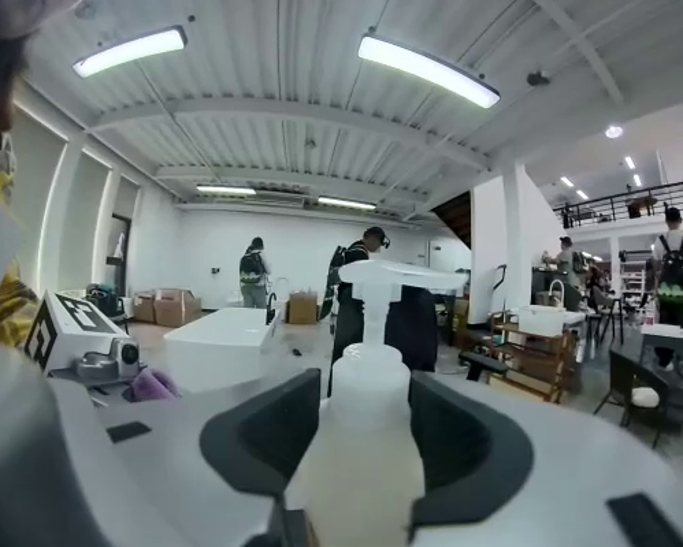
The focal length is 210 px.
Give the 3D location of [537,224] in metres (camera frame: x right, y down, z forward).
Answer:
(3.868, -0.985, 3.012)

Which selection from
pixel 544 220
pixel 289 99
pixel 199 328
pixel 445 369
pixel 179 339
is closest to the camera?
pixel 179 339

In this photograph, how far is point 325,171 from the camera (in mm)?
3606

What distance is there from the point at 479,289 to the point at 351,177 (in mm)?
3058

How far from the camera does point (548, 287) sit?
7.162ft

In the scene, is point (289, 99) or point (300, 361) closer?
point (289, 99)

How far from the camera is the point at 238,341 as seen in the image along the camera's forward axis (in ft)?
4.548

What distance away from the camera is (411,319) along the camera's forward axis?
99.8 cm

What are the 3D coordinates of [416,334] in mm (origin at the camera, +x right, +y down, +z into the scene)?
(377, 311, 977)

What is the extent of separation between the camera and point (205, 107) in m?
1.747

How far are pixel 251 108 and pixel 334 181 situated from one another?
7.044ft

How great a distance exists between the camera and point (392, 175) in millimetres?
3525

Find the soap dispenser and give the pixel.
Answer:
[363,469]

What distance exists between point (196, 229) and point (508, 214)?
636.0 cm

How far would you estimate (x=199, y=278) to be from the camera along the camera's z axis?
4737mm

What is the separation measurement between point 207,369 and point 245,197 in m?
4.382

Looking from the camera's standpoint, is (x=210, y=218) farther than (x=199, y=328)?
Yes

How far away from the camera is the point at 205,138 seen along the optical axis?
252.0 centimetres
